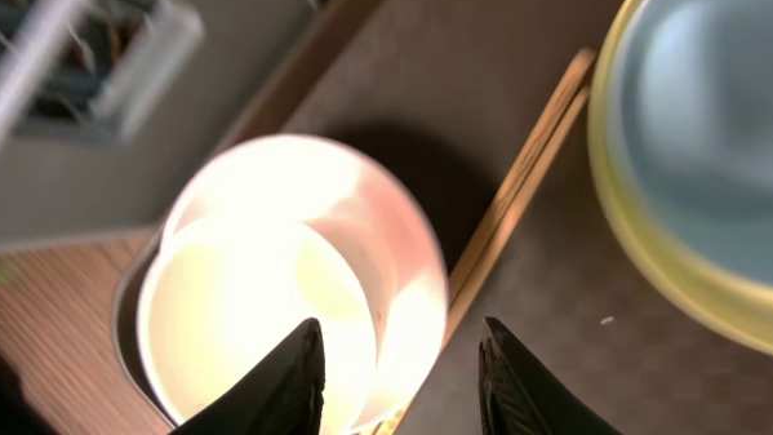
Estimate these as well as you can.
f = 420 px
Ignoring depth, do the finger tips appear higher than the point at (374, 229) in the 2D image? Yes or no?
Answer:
no
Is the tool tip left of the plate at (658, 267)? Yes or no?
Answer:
yes
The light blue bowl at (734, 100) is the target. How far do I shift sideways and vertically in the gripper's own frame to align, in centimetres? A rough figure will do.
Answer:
14cm right, 4cm up
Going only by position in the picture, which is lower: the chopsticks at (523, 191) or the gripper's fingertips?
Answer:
the gripper's fingertips
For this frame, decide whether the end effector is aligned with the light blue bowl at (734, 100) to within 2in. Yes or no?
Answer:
no
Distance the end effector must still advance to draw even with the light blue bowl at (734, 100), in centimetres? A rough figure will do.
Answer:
10cm
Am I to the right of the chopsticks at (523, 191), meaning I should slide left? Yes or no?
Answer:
no
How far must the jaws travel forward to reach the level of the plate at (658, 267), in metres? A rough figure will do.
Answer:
0.07m
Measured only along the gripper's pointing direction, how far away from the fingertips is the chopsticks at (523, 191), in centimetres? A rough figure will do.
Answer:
10cm
